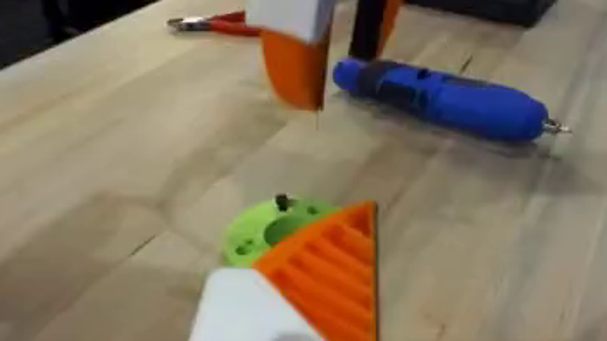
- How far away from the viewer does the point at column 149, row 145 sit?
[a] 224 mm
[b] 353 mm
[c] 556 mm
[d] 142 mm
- [c]
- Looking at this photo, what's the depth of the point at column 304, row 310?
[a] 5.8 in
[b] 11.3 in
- [a]
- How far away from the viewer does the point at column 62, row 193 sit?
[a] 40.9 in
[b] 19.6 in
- [b]
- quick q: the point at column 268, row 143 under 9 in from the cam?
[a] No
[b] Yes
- [a]
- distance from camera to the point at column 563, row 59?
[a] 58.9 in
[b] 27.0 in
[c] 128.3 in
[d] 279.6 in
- [b]
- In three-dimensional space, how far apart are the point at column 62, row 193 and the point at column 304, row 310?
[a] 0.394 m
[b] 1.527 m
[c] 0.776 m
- [a]
